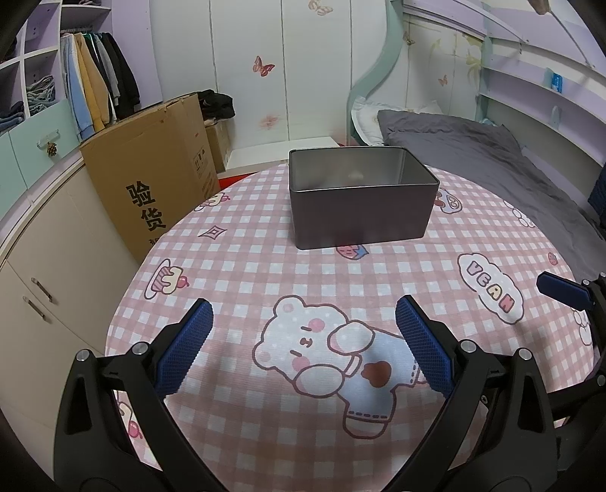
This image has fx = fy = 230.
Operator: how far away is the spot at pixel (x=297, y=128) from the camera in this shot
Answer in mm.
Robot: 1336 mm.
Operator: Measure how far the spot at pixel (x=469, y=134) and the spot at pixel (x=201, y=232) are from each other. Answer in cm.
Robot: 142.6 cm.
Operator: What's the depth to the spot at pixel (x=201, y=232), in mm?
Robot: 259 mm.
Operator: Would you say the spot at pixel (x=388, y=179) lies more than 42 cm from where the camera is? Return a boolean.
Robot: False
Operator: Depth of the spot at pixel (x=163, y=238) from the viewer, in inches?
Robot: 10.1 in.
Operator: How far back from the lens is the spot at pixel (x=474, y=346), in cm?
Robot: 6.2 cm.
